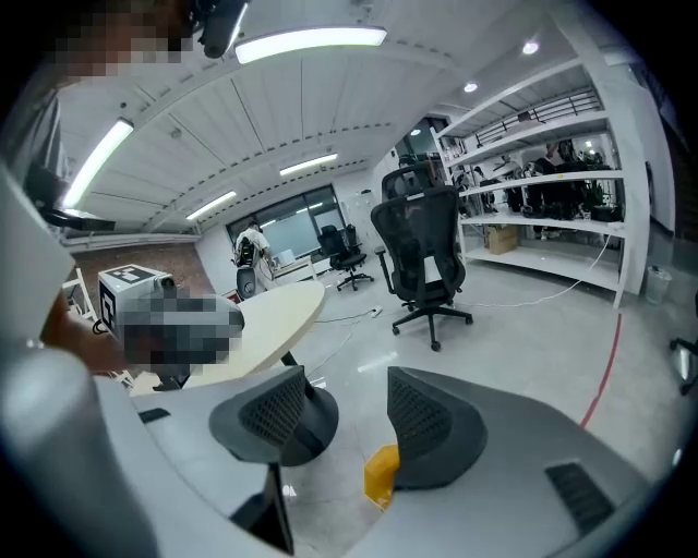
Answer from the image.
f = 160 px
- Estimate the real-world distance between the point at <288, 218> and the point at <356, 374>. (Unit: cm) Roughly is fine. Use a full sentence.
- The point at <356, 374> lies at a distance from the point at <288, 218> of about 510 centimeters.
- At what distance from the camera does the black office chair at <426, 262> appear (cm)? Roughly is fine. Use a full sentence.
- Looking through the camera, the black office chair at <426, 262> is about 96 centimeters away.
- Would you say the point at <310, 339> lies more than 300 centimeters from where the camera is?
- no
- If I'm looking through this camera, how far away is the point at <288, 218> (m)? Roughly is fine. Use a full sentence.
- The point at <288, 218> appears at a camera distance of 4.95 meters.
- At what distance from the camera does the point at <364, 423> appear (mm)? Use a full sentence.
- From where the picture was taken, the point at <364, 423> is about 771 millimeters away.
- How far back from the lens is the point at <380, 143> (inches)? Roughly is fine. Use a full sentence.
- From where the picture was taken, the point at <380, 143> is about 135 inches away.
